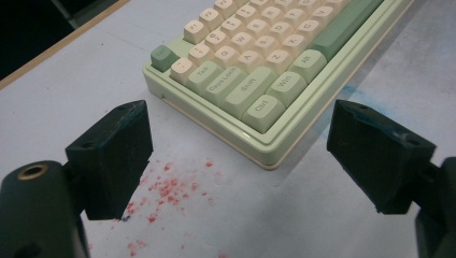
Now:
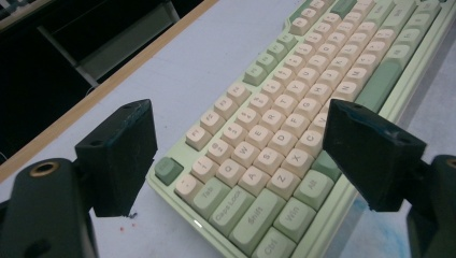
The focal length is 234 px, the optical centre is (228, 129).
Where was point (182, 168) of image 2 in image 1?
[178, 57]
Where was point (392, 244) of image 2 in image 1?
hidden
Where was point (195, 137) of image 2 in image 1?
[193, 29]
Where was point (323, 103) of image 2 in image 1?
[323, 1]
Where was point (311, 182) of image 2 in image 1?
[305, 58]
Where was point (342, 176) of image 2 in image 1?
[335, 57]
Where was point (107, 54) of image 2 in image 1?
[102, 9]
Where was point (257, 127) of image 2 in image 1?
[256, 21]
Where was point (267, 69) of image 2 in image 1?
out of view
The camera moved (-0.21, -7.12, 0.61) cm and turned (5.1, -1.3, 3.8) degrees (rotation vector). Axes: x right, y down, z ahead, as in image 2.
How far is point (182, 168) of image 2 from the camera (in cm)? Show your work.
Same point in image 1: (178, 57)
Lens distortion: small
Corrected for the turn = (178, 57) rotated by (-5.1, 1.3, -3.8) degrees = (181, 83)
Shift in y = 83 − 168 = -85 px
Pixels from centre = 83 − 129 = -46 px
Depth = (focal length × move down − pixels from centre × move ahead) ÷ shift = (234 × (-7.12) − (-46) × 0.61) ÷ (-85) = (-1666.08 − (-28.06)) ÷ (-85) = -1638.02 ÷ (-85) = 19.3 cm
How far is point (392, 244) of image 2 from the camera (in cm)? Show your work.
Same point in image 1: hidden, so can't triangulate
Depth ≈ 14.0 cm
